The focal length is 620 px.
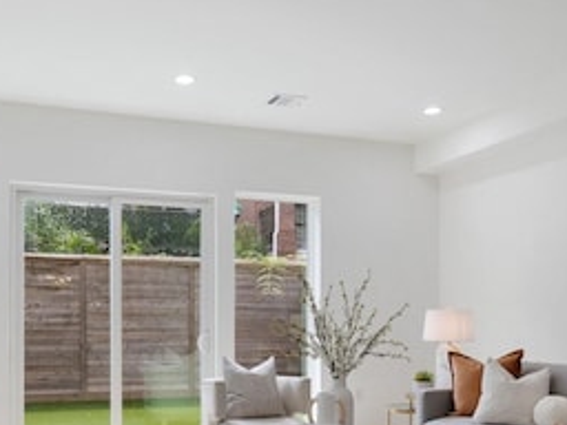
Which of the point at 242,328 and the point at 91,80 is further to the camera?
the point at 242,328

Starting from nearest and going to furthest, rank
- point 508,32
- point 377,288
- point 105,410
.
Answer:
point 508,32 → point 105,410 → point 377,288

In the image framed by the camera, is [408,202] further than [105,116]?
Yes

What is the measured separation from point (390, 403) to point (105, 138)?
348 cm

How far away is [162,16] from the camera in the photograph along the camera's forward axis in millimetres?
3641

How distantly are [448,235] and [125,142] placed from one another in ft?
10.3

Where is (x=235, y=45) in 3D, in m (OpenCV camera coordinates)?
(-0.32, -0.99, 4.04)

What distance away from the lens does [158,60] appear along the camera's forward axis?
4.19 metres

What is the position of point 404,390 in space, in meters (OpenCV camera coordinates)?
(1.11, 1.69, 5.82)

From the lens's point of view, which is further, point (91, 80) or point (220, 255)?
point (220, 255)

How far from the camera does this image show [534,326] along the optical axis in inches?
201

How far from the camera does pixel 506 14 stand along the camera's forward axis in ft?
12.6

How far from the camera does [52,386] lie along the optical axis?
477 centimetres

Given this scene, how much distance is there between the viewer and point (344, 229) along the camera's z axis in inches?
231

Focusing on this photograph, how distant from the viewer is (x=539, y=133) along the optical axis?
520 cm

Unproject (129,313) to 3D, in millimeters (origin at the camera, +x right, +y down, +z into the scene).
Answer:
(-1300, 852, 5058)

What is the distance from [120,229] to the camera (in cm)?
518

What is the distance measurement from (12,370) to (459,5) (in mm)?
3862

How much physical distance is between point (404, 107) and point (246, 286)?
1.95m

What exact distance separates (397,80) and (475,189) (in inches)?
66.1

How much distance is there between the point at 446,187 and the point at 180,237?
104 inches

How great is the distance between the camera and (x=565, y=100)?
4749 mm

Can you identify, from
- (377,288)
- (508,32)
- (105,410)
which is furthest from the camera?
(377,288)
